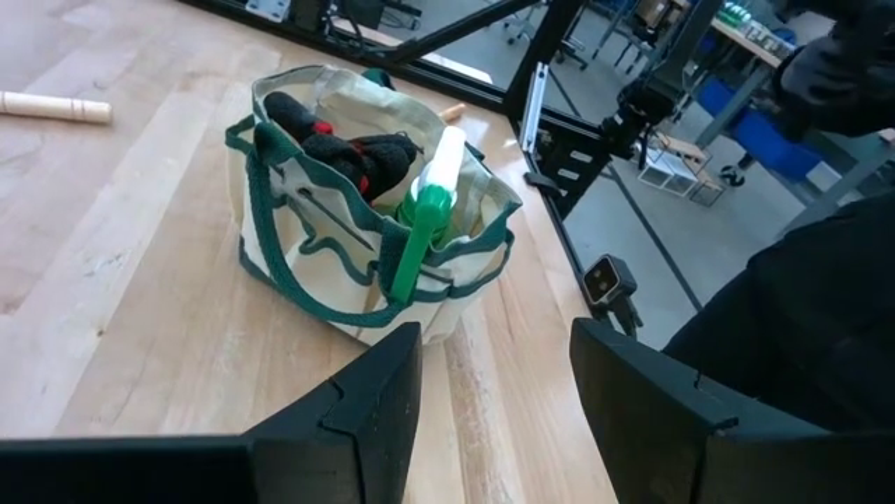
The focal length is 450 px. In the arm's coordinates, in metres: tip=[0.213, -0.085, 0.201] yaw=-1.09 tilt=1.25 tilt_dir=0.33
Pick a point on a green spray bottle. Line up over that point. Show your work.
Green spray bottle: at (418, 223)
Where the gripper would land: below the picture
Offset right in the picture ≈ -0.007 m
Offset up in the picture ≈ 0.101 m
Picture right, in the arm's axes = (cos(yaw), sin(yaw)) = (cos(-1.09), sin(-1.09)) = (0.462, -0.887)
Picture up, in the arm's axes = (-sin(yaw), cos(yaw)) = (0.887, 0.462)
Move = offset right × picture right + offset up × picture up = -0.007 × (0.462, -0.887) + 0.101 × (0.887, 0.462) = (0.086, 0.053) m
Goal = tip + move = (0.213, -0.085) + (0.086, 0.053) = (0.299, -0.032) m
Distance to move = √(0.086² + 0.053²) = 0.101 m
Lined up before the move (within 0.02 m)? 0.101 ≥ 0.02, so no
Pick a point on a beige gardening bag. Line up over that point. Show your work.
Beige gardening bag: at (336, 266)
Where the gripper would land: below the picture
Offset right in the picture ≈ -0.034 m
Offset up in the picture ≈ 0.133 m
Picture right, in the arm's axes = (cos(yaw), sin(yaw)) = (cos(-1.09), sin(-1.09)) = (0.462, -0.887)
Picture up, in the arm's axes = (-sin(yaw), cos(yaw)) = (0.887, 0.462)
Move = offset right × picture right + offset up × picture up = -0.034 × (0.462, -0.887) + 0.133 × (0.887, 0.462) = (0.102, 0.092) m
Goal = tip + move = (0.213, -0.085) + (0.102, 0.092) = (0.315, 0.007) m
Distance to move = √(0.102² + 0.092²) = 0.137 m
Lined up before the move (within 0.02 m)? 0.137 ≥ 0.02, so no
